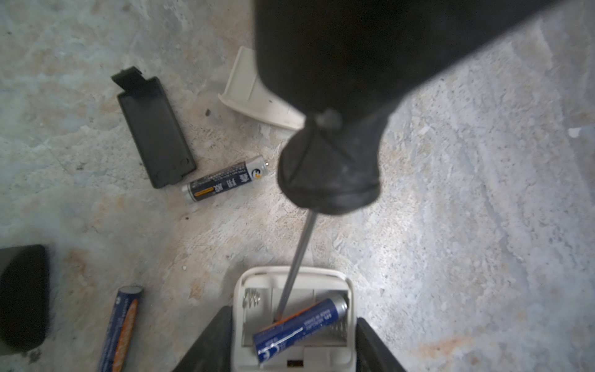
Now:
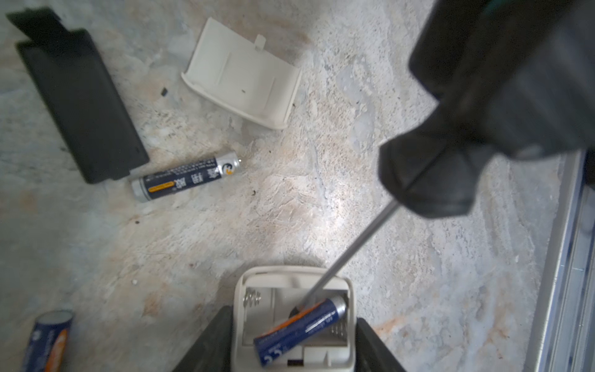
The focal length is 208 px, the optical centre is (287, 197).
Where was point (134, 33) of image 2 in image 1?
[187, 72]
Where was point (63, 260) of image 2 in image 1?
[138, 247]
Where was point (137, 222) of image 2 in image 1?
[186, 218]
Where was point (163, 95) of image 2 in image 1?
[206, 115]
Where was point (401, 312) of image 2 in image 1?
[466, 331]
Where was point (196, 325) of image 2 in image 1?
hidden
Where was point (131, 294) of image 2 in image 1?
[182, 278]
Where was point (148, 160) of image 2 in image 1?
[195, 167]
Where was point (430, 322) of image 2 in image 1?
[515, 352]
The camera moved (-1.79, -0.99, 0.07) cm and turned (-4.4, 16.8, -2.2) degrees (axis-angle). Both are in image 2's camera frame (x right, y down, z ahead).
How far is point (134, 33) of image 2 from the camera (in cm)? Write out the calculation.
Same point in image 1: (187, 72)
Lens distortion: small, but non-square pixels can throw off triangulation
Depth ≈ 9.0 cm
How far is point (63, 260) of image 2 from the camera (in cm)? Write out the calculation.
Same point in image 1: (138, 247)
Lens distortion: small
With the camera's turn undone = (138, 247) rotated by (4.4, -16.8, 2.2) degrees = (19, 235)
Disparity in x = 19 − 63 = -44 px
Pixels from centre = 19 − 287 = -268 px
Depth = (focal length × move right − pixels from centre × move ahead) ÷ disparity = (208 × (-1.79) − (-268) × 0.07) ÷ (-44) = (-372.32 − (-18.76)) ÷ (-44) = -353.56 ÷ (-44) = 8.0 cm
